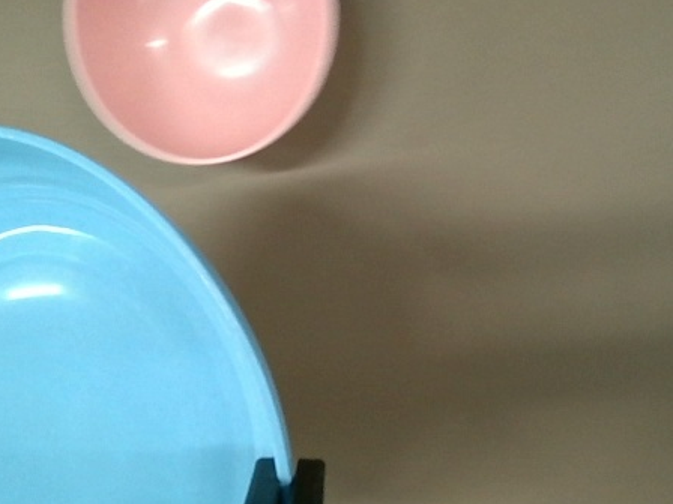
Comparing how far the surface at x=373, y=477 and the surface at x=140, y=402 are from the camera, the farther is the surface at x=373, y=477.
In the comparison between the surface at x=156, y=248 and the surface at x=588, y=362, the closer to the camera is the surface at x=156, y=248.
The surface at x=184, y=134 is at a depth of 0.322 meters.
